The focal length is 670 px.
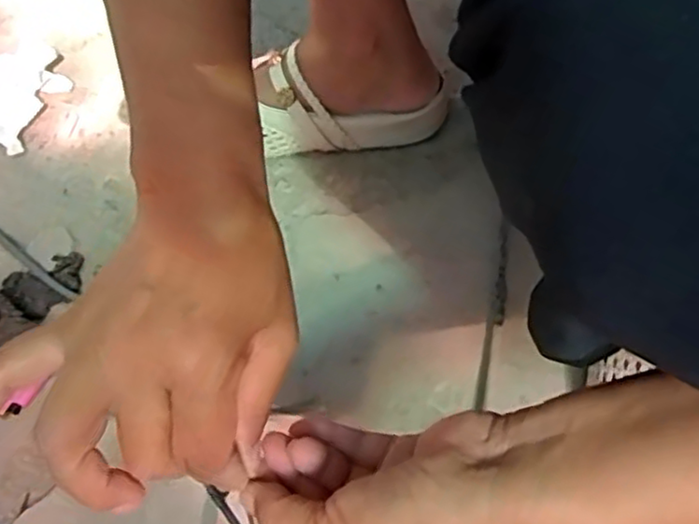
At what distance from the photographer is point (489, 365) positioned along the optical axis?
1.543ft

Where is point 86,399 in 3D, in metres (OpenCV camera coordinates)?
(-0.095, 0.050, 0.245)

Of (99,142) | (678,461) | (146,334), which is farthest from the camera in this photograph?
(99,142)

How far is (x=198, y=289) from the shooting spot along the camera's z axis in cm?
25.2

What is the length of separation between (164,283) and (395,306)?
27.0 centimetres

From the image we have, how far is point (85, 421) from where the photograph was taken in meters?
0.24

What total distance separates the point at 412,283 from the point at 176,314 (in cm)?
28.8

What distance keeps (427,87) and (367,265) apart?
0.16 m

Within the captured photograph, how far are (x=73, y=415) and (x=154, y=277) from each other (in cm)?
5.6

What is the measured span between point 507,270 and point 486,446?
0.27 meters

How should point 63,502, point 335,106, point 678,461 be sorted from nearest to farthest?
point 678,461
point 63,502
point 335,106

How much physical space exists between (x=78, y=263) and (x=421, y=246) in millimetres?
278

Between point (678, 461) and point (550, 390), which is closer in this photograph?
point (678, 461)

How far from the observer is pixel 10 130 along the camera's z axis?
2.051 ft

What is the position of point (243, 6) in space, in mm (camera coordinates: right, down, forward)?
(-48, -116, 304)

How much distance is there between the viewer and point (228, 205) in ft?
0.90

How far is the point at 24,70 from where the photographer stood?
651mm

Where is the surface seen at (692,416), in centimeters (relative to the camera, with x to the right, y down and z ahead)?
(11.6, 5.2, 22.8)

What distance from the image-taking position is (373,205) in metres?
0.56

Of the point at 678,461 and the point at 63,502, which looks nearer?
the point at 678,461

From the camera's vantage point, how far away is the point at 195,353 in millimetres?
242

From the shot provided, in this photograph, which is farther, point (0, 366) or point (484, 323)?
point (484, 323)

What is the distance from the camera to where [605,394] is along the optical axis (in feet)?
0.82
